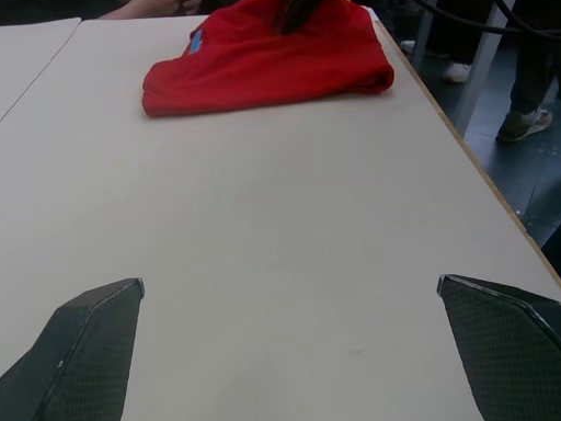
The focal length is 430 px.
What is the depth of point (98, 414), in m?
0.072
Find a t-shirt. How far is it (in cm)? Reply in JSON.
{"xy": [265, 58], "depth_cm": 42.7}
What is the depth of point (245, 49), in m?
0.429
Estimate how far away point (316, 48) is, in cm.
43.7
